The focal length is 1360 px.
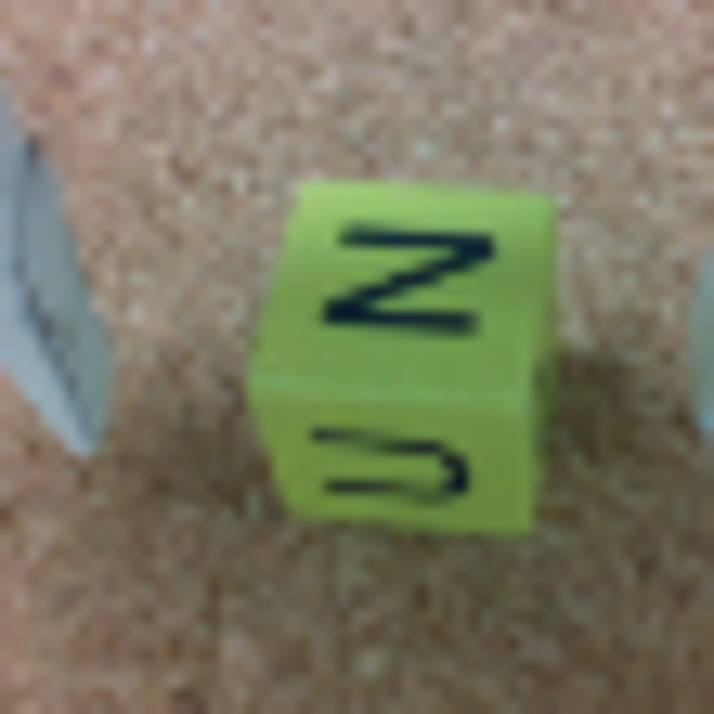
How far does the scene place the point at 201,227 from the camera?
0.748 feet

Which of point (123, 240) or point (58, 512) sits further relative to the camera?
point (123, 240)

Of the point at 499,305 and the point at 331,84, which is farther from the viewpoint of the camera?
the point at 331,84

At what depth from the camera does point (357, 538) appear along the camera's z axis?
191 millimetres

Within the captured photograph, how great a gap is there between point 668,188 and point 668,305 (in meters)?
0.024

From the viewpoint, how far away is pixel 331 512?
190mm

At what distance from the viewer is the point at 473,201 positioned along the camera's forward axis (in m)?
0.176

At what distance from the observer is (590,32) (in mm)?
243

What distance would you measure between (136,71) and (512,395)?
0.406 ft

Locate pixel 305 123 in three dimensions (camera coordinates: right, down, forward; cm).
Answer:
(-0.9, -4.1, 23.9)

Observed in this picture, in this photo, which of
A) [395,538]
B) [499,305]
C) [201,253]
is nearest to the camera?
[499,305]

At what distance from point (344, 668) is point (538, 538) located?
0.032 metres

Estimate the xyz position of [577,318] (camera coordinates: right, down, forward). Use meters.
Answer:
(0.034, -0.006, 0.207)

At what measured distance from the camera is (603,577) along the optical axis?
18.2 cm

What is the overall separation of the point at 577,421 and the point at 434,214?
0.136 feet

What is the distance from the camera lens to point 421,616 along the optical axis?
18.3 cm

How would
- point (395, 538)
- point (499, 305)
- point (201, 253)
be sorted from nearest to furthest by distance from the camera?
point (499, 305) < point (395, 538) < point (201, 253)

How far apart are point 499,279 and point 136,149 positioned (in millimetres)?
95

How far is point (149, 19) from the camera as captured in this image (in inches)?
10.21

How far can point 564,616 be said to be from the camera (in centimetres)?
18.0

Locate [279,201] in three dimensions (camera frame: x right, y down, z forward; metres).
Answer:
(-0.013, -0.026, 0.229)

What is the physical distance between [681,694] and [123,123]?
0.453ft
